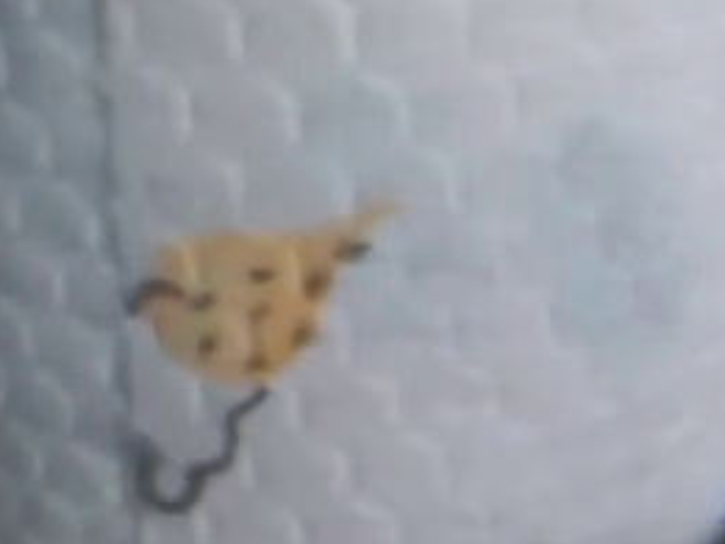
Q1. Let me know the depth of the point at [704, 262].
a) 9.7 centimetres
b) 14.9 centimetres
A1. a)

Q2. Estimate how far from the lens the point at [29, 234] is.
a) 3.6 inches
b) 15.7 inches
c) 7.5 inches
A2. a)

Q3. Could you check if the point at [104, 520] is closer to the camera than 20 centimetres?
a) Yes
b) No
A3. a)

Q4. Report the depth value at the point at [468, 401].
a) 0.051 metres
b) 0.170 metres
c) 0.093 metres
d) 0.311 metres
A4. c)

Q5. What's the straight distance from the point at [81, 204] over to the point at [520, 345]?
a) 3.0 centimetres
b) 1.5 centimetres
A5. a)

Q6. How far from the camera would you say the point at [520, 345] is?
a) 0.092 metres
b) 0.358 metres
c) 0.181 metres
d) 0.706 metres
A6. a)

